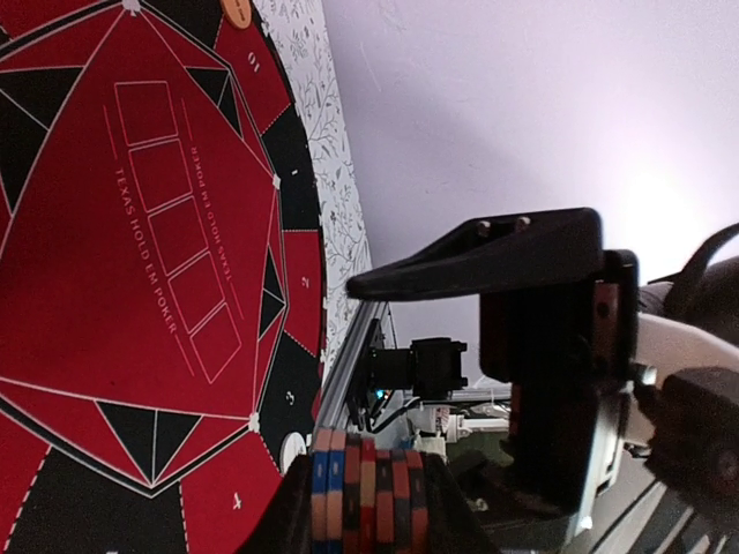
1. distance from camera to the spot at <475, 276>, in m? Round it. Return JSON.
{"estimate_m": 0.11}
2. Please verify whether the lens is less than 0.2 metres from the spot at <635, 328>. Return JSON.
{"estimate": true}
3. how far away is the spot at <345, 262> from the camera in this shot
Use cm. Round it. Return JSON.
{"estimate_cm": 53}
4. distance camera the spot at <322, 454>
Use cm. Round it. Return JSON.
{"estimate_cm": 8}
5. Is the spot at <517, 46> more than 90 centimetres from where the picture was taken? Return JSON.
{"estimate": false}
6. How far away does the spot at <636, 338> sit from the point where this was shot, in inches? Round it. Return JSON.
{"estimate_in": 5}
